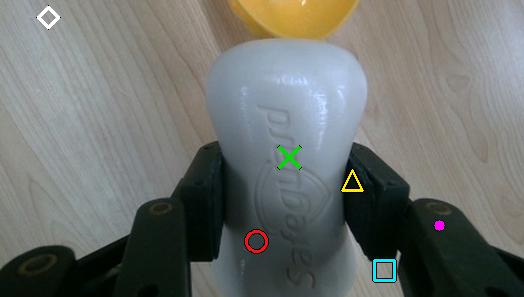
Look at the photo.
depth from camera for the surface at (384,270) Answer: That's 18.9 cm.
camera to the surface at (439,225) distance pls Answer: Estimated at 6.2 cm.
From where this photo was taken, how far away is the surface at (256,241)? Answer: Close to 8.2 cm.
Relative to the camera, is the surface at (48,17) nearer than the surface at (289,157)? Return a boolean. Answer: False
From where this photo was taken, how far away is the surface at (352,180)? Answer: Estimated at 8.3 cm.
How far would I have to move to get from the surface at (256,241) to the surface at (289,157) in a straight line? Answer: About 2.8 cm, straight-line.
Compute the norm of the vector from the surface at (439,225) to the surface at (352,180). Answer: Straight line: 2.6 cm.
